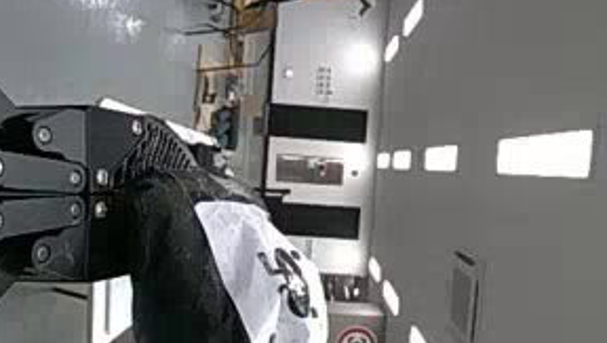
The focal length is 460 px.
Q: From the camera, how far is the point at [487, 108]?
1: 3.9 meters
2: 8.1 meters
3: 16.8 meters
A: 1
Q: Could you estimate how far the point at [479, 45] is from the camera?
1: 3.0 meters
2: 4.3 meters
A: 2
Q: Please compare the point at [371, 314] and the point at [441, 276] and say which is nearer to the camera.
1: the point at [371, 314]
2: the point at [441, 276]
A: 2
Q: For the point at [487, 19] and the point at [527, 34], which is farther from the camera?
1: the point at [487, 19]
2: the point at [527, 34]
A: 1
